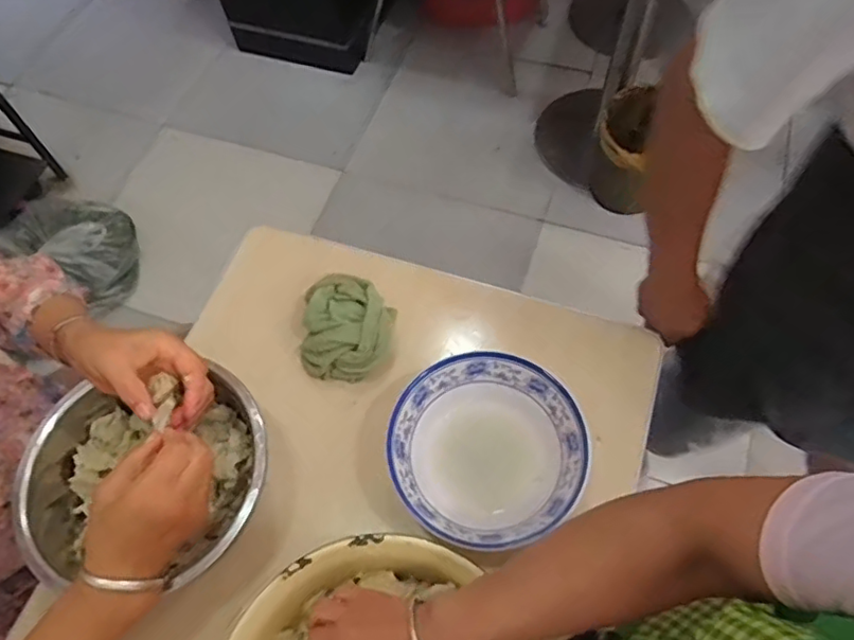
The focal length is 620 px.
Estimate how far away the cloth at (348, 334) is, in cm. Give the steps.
Edge pixels: (348, 274), (348, 382)
Physical span ≈ 13.0 cm
Span in pixels = 382 − 274 = 108 px
Depth = focal length × physical span / span in pixels = 620 × 13.0 / 108 = 74.6 cm
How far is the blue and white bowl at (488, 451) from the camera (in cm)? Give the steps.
Edge pixels: (385, 451), (591, 451)
Physical span ≈ 21.6 cm
Span in pixels = 591 − 385 = 206 px
Depth = focal length × physical span / span in pixels = 620 × 21.6 / 206 = 65.0 cm
